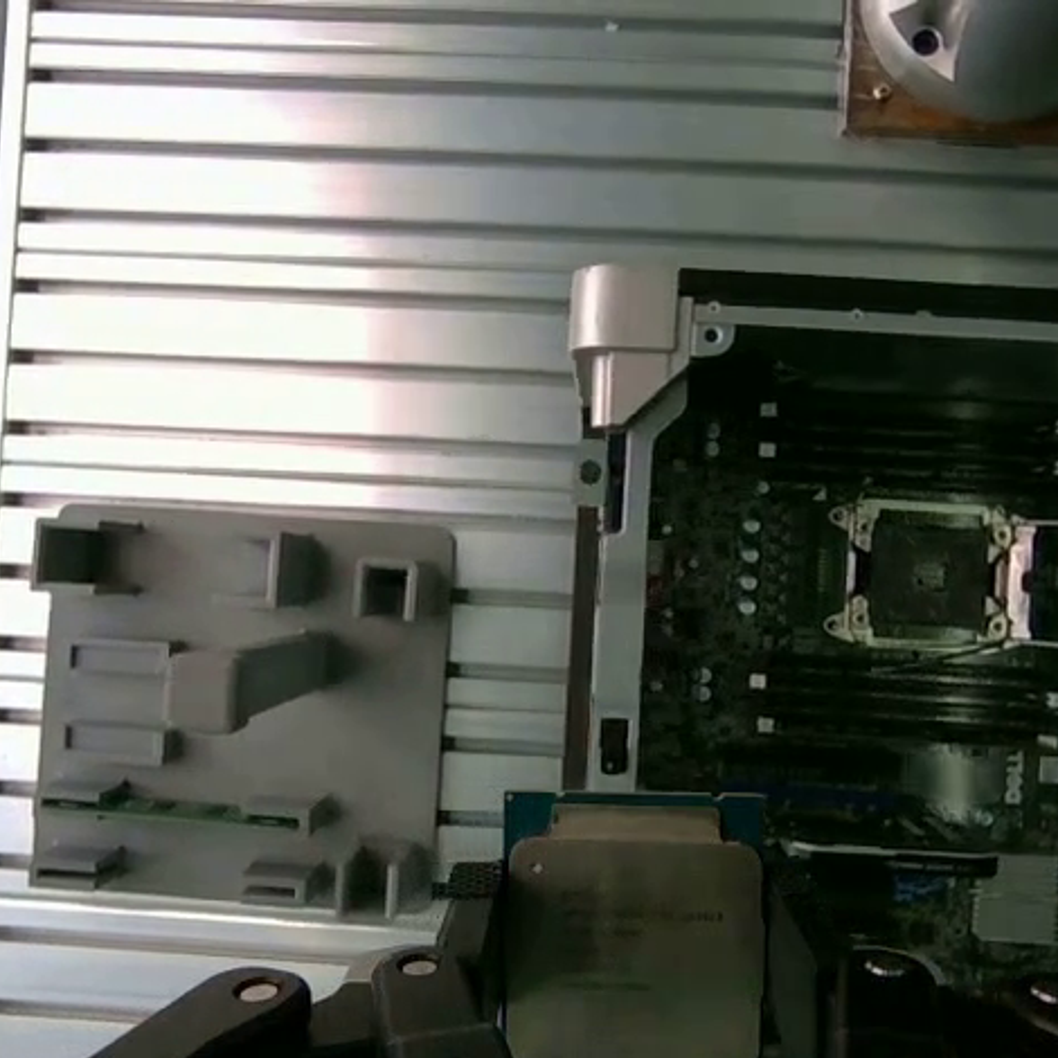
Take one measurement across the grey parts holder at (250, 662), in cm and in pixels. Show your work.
True size ≈ 21.7 cm
Edges: (45, 696), (441, 723)
Size in pixels = √((441 - 45)² + (723 - 696)²) = 397 px
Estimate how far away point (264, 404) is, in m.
0.49
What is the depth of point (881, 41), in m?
0.46
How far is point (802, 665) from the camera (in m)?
0.45
